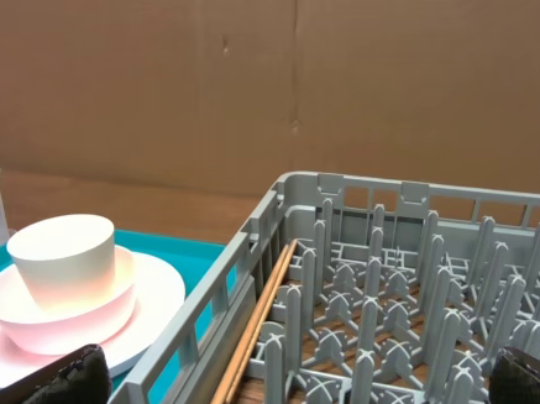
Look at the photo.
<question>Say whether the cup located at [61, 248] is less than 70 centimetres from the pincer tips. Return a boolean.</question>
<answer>true</answer>
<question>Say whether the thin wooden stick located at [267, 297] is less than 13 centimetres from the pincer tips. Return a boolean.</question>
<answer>false</answer>
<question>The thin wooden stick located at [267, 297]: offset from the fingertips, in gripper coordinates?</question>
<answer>2.8 centimetres left, 13.8 centimetres down, 22.3 centimetres forward</answer>
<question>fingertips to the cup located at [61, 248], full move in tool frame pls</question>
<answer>18.9 centimetres left, 8.0 centimetres down, 20.5 centimetres forward</answer>
